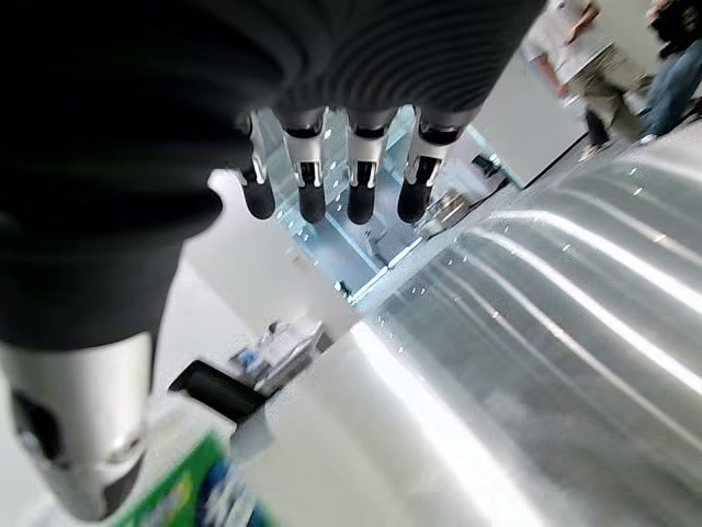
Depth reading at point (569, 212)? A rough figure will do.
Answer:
11 inches
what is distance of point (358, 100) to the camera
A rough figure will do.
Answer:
3 inches
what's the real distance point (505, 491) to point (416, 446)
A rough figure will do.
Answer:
2 inches
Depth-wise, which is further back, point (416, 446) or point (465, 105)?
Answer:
point (416, 446)
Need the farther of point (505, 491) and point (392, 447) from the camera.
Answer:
point (392, 447)
